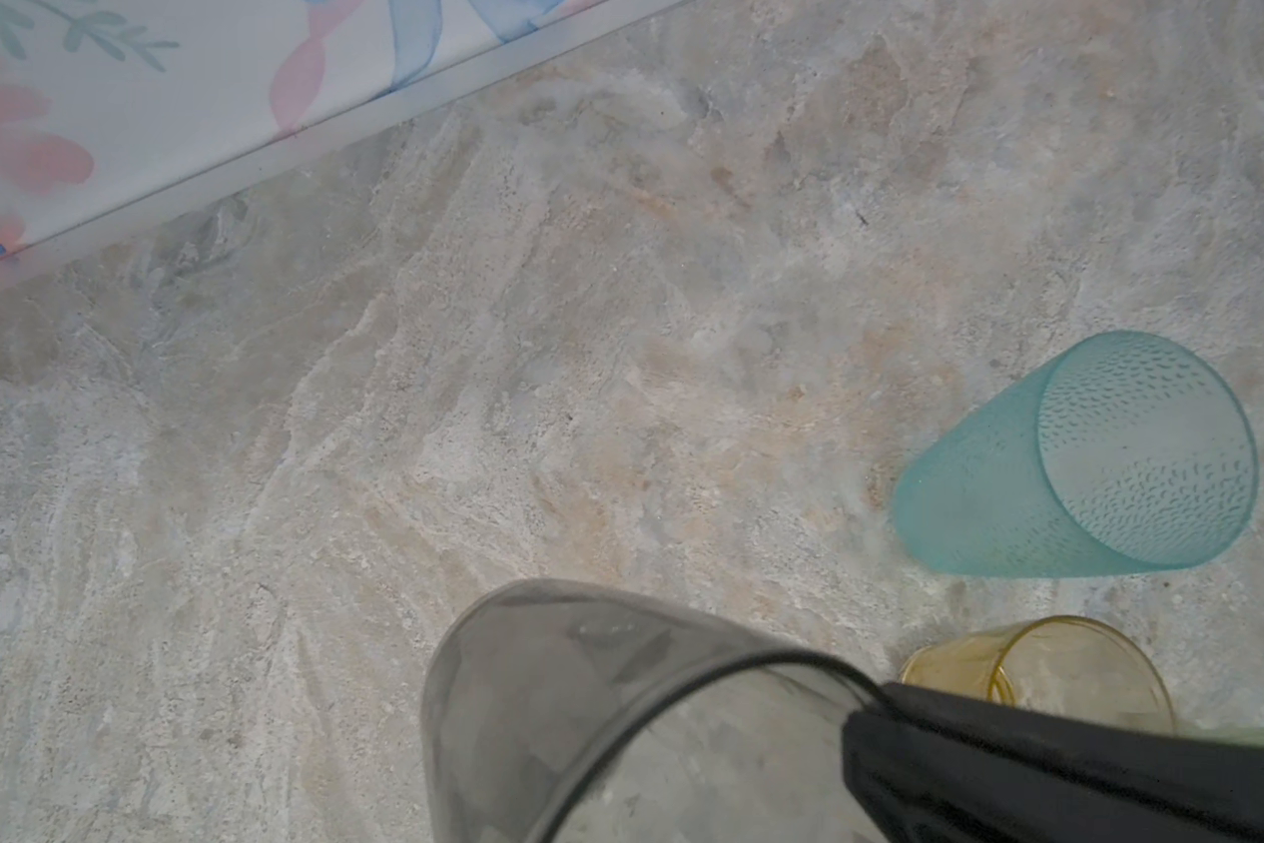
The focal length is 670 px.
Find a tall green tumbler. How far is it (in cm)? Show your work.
Pixel: (1099, 472)
Edge pixels: (1064, 353), (1080, 575)
Apparent size = sqrt((1080 - 1064)^2 + (575 - 353)^2) = 223 px
True size: about 7.5 cm
Depth = focal length * true size / apparent size = 670 * 7.5 / 223 = 22.5 cm
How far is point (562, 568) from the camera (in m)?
0.331
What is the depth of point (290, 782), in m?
0.306
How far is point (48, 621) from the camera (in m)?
0.314
